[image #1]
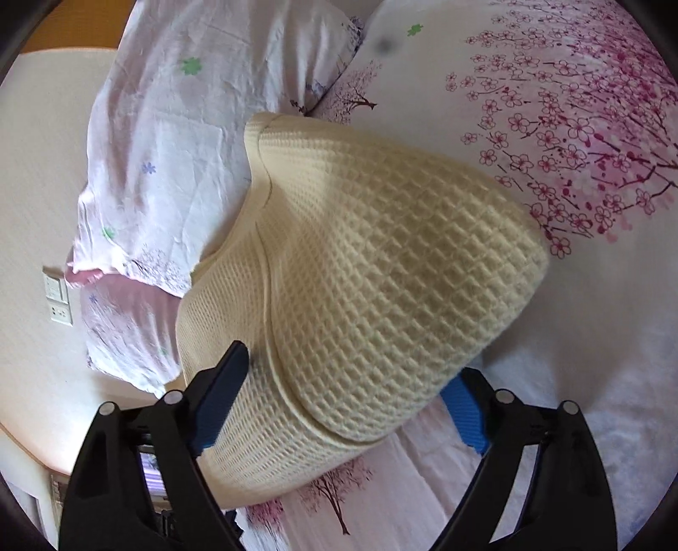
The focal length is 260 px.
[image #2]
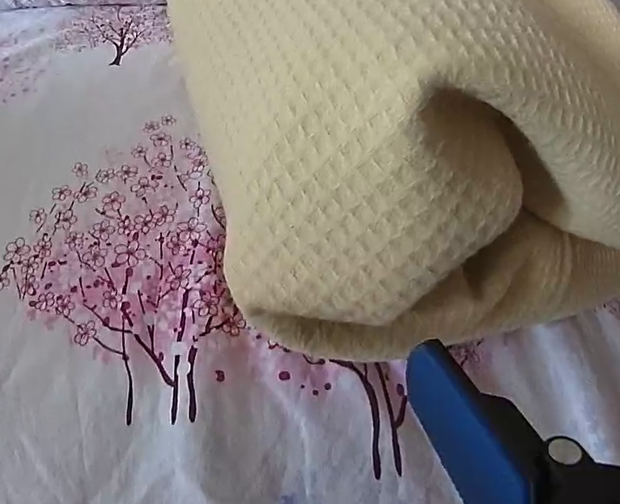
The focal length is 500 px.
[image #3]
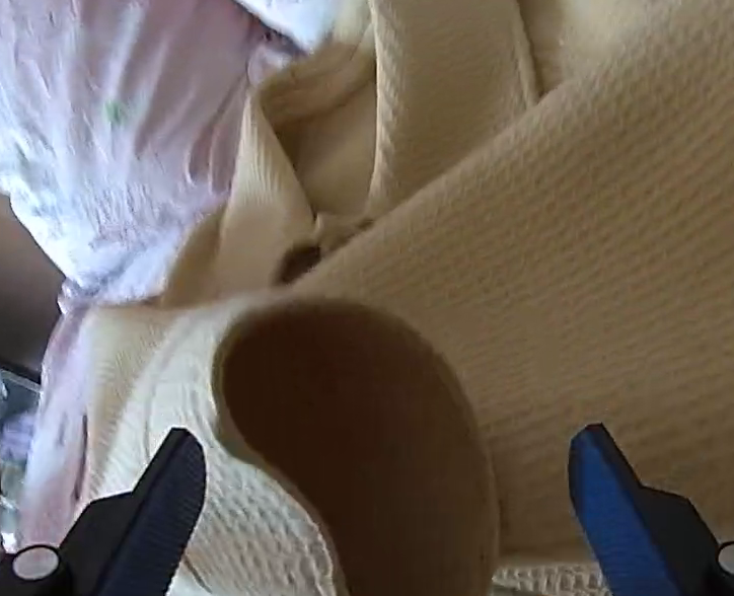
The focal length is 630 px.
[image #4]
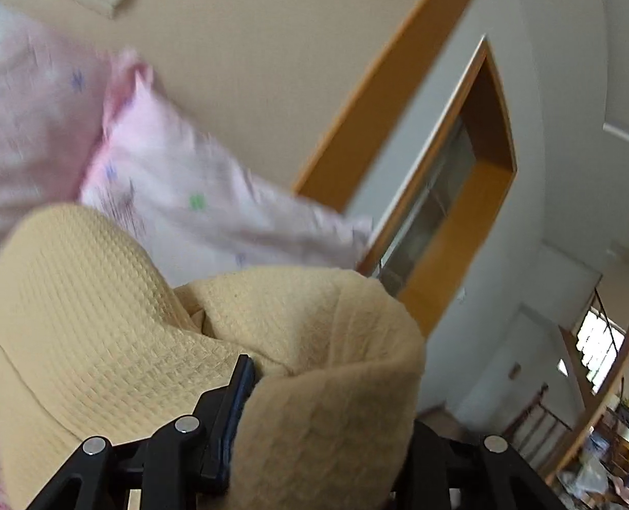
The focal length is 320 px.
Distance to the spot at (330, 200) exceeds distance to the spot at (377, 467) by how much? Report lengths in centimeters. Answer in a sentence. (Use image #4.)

The range offset of the spot at (330, 200) beyond the spot at (377, 467) is 67.5 centimeters.

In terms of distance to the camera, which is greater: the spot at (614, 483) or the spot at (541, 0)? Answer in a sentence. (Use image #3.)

Of the spot at (614, 483) and the spot at (541, 0), the more remote from the camera is the spot at (541, 0).

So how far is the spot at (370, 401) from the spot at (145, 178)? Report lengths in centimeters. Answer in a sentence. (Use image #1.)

The Euclidean distance from the spot at (370, 401) to the spot at (145, 178) measures 33.0 centimeters.

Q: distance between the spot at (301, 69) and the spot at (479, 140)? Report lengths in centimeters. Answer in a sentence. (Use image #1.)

In the real scene, the spot at (301, 69) and the spot at (479, 140) are separated by 24.8 centimeters, point to point.

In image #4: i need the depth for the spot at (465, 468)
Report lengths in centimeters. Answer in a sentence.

The camera sees the spot at (465, 468) at a depth of 5.9 centimeters.

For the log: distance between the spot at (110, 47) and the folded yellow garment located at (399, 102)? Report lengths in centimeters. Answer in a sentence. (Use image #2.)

The spot at (110, 47) and the folded yellow garment located at (399, 102) are 29.8 centimeters apart.

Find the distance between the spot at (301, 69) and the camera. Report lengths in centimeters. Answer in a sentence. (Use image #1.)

The z-distance from the camera to the spot at (301, 69) is 23.5 centimeters.

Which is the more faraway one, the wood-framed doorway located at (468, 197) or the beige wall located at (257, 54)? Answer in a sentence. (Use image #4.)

Of the wood-framed doorway located at (468, 197) and the beige wall located at (257, 54), the camera is farther from the wood-framed doorway.

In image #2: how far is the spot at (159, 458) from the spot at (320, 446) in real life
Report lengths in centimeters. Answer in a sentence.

The 3D distance between the spot at (320, 446) and the spot at (159, 458) comes to 5.5 centimeters.

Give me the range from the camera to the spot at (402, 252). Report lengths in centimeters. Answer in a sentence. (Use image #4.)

The distance from the camera to the spot at (402, 252) is 162.6 centimeters.

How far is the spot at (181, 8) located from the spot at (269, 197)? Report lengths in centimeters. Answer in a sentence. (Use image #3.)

Taking depth into account, the spot at (181, 8) and the spot at (269, 197) are 17.7 centimeters apart.

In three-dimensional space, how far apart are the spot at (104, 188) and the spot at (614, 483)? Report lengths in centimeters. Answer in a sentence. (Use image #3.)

A string stretched from the spot at (104, 188) to the spot at (614, 483) would measure 49.5 centimeters.

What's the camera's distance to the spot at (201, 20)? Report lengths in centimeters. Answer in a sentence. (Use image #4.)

The range from the camera to the spot at (201, 20) is 39.1 centimeters.

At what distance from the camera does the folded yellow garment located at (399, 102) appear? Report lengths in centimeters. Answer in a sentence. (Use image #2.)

From where the picture was taken, the folded yellow garment located at (399, 102) is about 10.4 centimeters away.

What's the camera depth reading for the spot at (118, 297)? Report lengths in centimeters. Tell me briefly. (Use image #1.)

The depth of the spot at (118, 297) is 37.7 centimeters.

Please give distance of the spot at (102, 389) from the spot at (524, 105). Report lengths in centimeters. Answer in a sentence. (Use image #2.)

A straight line from the spot at (102, 389) to the spot at (524, 105) would be 16.0 centimeters long.

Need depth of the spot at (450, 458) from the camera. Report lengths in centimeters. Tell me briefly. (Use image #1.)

The depth of the spot at (450, 458) is 8.6 centimeters.

